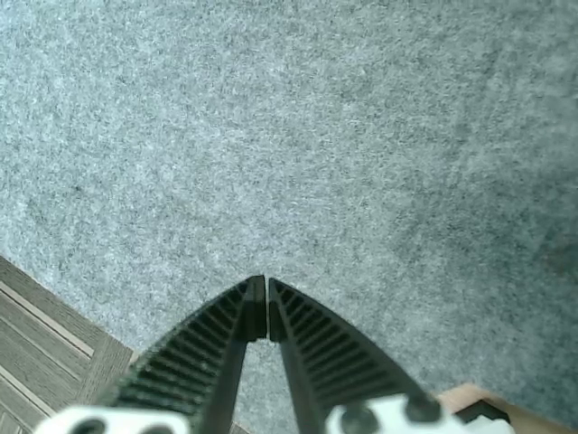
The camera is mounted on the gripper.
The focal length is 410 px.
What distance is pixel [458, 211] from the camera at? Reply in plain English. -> The depth of pixel [458, 211] is 8.0 inches.
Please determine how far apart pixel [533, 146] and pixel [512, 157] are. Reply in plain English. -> The Euclidean distance from pixel [533, 146] to pixel [512, 157] measures 0.4 inches.
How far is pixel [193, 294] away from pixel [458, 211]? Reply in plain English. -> The actual distance between pixel [193, 294] and pixel [458, 211] is close to 6.4 inches.
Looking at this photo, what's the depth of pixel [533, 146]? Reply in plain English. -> The camera sees pixel [533, 146] at a depth of 7.6 inches.
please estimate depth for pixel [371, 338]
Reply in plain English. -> Pixel [371, 338] has a depth from the camera of 8.6 inches.
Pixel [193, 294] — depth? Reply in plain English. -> Measured from the camera, pixel [193, 294] is 10.1 inches away.
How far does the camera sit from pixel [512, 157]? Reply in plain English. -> Measured from the camera, pixel [512, 157] is 7.7 inches away.
